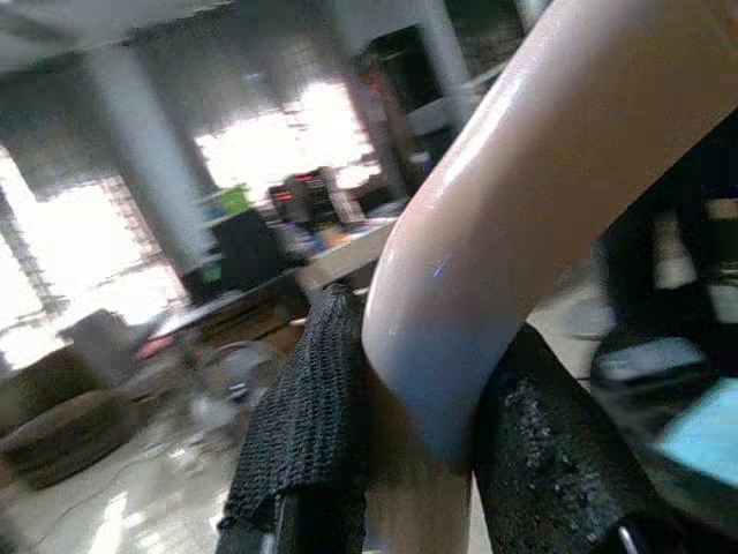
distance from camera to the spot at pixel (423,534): 8.3 centimetres.
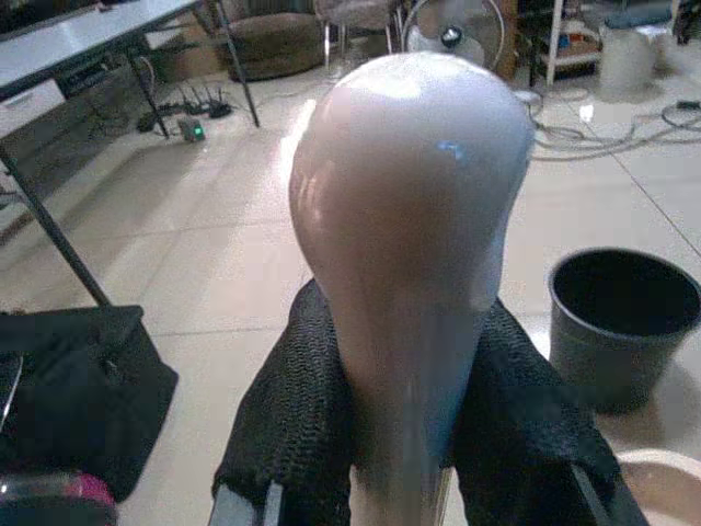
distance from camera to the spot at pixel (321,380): 6.2 centimetres.
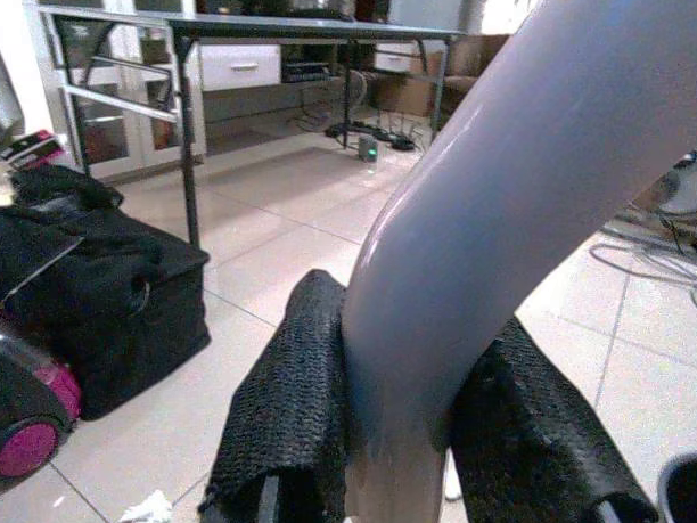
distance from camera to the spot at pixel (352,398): 7.1 centimetres.
